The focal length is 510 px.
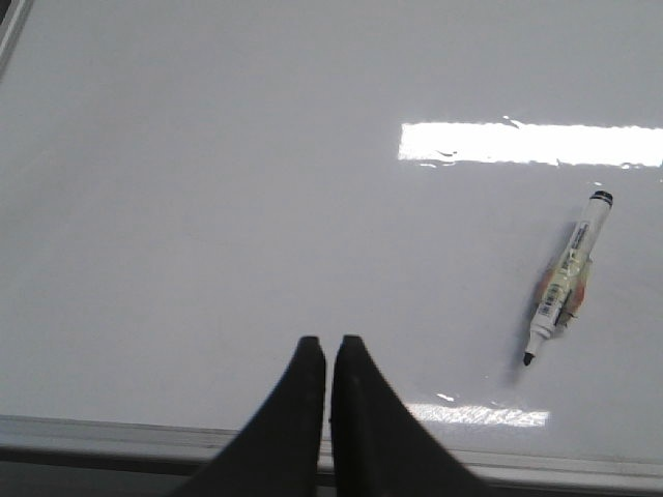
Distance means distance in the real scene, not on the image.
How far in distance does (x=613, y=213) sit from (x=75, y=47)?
0.46 meters

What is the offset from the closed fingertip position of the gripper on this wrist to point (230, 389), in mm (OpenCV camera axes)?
(-66, 73, 219)

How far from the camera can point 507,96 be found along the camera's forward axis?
0.43 meters

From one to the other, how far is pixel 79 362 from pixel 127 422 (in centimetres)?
5.3

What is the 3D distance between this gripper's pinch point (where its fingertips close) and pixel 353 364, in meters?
0.02

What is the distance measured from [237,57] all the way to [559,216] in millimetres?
293

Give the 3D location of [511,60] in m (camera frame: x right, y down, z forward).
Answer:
(0.153, -0.143, 0.441)

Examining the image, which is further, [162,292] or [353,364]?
[162,292]

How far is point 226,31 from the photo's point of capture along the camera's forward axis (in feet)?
1.49

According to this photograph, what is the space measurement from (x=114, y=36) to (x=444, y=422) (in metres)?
0.41

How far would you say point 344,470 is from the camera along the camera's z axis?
0.296 feet

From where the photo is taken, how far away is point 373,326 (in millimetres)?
352

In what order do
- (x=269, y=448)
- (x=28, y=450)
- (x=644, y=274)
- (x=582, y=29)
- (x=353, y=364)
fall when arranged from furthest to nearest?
(x=582, y=29) > (x=644, y=274) > (x=28, y=450) > (x=353, y=364) > (x=269, y=448)

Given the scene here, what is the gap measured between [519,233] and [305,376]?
323mm

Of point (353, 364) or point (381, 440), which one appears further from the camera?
point (353, 364)

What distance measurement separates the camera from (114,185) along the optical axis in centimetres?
39.3

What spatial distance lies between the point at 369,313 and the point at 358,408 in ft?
0.90

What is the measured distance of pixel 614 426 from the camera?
1.084ft

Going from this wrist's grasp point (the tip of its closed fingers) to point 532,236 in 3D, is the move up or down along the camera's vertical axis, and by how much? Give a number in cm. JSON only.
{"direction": "up", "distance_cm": 2.7}

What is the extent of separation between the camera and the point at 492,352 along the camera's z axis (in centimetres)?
34.6

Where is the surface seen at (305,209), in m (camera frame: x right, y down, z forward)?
(-0.021, -0.014, 0.386)

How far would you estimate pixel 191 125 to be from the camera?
415mm

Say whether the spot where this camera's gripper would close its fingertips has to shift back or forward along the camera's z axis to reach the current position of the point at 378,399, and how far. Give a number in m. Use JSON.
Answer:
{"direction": "back", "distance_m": 0.030}

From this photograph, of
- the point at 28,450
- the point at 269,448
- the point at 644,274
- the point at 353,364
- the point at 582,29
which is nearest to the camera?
the point at 269,448

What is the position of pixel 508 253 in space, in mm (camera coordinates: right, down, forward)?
(128, 19, 374)

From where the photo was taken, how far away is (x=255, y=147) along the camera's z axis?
407 millimetres

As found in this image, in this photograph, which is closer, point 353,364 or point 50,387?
point 353,364
